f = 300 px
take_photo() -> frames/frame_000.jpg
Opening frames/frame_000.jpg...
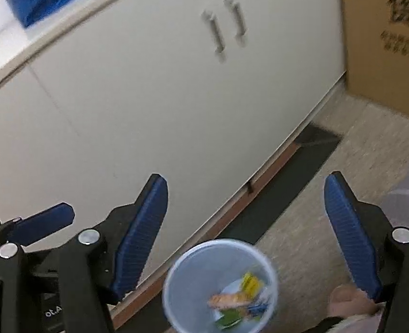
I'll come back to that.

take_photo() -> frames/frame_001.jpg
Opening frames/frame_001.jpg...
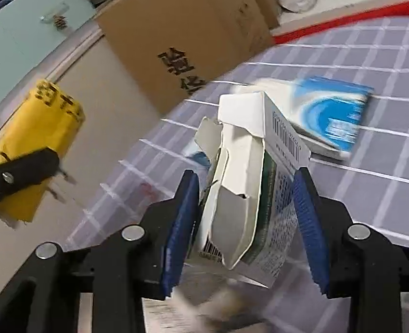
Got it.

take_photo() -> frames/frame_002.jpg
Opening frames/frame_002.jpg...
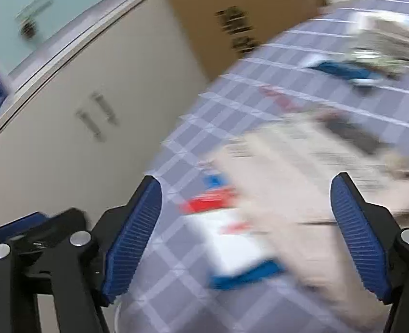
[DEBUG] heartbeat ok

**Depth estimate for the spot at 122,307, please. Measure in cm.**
20.6

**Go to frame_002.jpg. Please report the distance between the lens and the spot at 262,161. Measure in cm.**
17.2

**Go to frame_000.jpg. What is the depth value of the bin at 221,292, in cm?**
79.6

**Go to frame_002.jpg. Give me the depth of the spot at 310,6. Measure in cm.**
87.5

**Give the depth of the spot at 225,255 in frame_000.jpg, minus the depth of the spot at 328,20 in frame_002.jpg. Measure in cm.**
35.4

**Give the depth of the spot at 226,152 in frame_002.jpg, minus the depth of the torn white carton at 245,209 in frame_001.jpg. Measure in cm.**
7.6

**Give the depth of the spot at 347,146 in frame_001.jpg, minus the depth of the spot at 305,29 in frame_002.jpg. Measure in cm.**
-16.6

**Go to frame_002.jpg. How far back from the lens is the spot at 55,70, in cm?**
68.5

